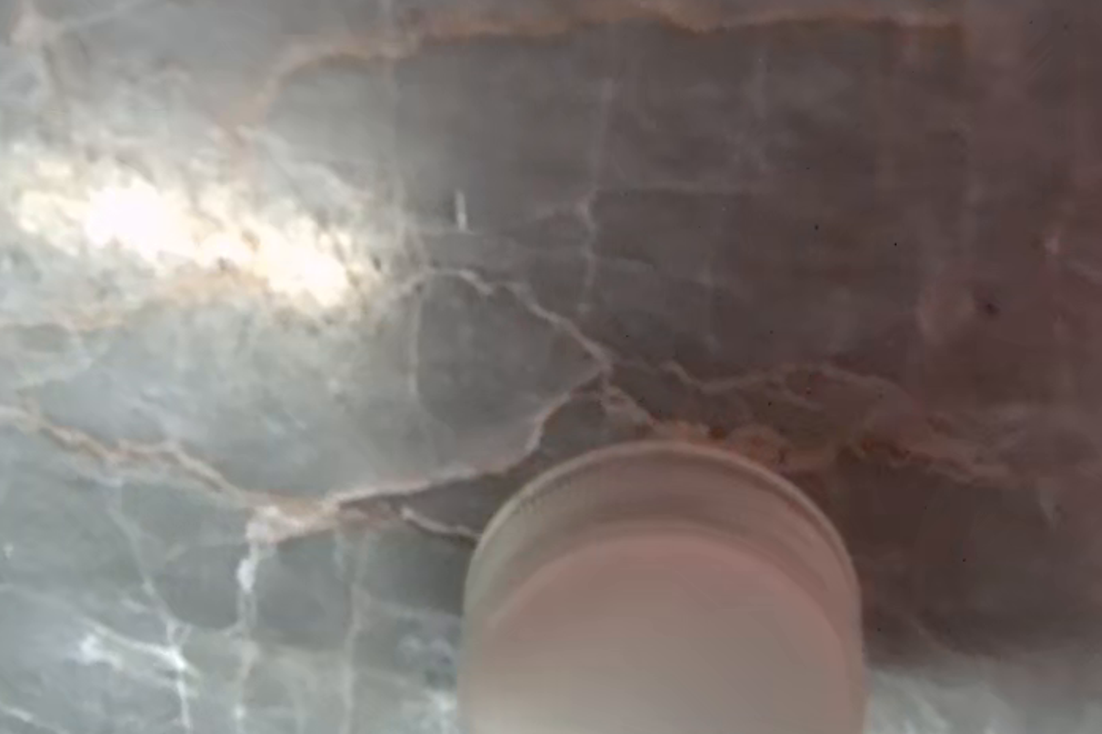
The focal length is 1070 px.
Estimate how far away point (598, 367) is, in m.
0.101
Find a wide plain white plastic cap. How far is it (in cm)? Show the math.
Pixel: (658, 592)
Opposite edges: (464, 656), (862, 656)
Apparent size = 862 - 464 = 398 px
Real size: about 3.8 cm
Depth = focal length * real size / apparent size = 1070 * 3.8 / 398 = 10.2 cm
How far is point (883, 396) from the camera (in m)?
0.101
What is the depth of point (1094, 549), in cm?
10.6
